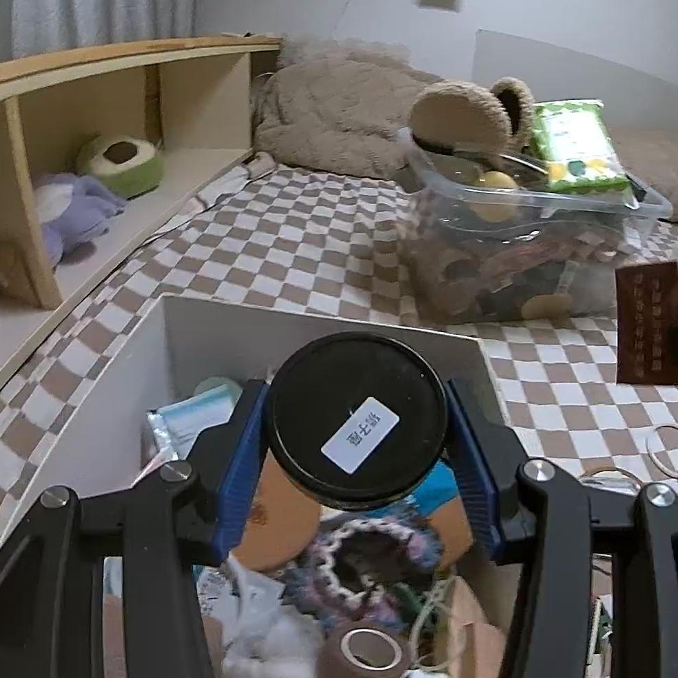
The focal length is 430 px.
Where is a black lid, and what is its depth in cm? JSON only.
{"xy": [328, 383], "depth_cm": 11.1}
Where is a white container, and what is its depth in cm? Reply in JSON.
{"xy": [481, 253], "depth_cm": 50.3}
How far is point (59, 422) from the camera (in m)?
0.31
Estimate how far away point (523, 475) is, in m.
0.07
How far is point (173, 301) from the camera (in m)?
0.32
